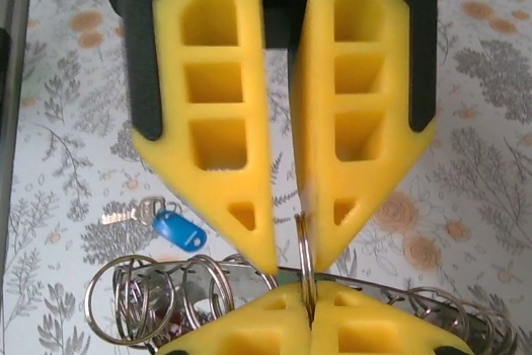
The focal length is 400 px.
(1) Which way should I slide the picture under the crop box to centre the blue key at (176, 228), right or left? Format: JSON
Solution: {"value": "right"}
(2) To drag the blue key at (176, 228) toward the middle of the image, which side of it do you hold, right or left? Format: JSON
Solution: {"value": "right"}
